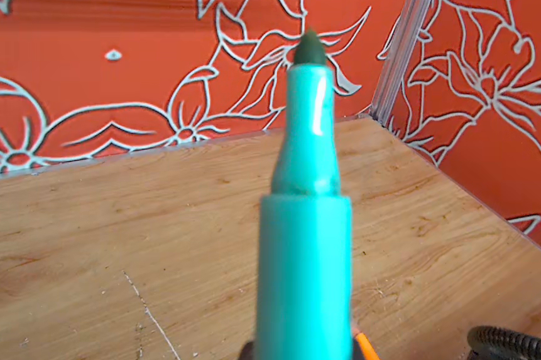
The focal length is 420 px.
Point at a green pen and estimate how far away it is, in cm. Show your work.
Location: (303, 328)
Edges: (258, 272), (350, 272)
Apparent size = 350 - 258 = 92 px
Physical size ≈ 1.4 cm
Depth = focal length × physical size / apparent size = 420 × 1.4 / 92 = 6.4 cm
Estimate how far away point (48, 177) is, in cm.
54.1
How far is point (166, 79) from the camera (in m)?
0.63
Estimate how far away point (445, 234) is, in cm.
63.1
